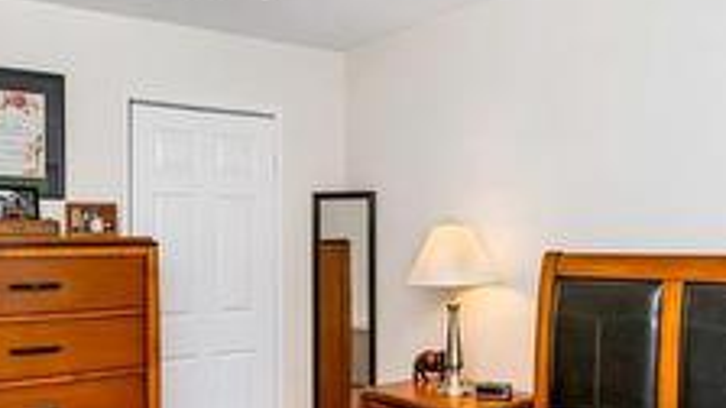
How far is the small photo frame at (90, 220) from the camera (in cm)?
367.0
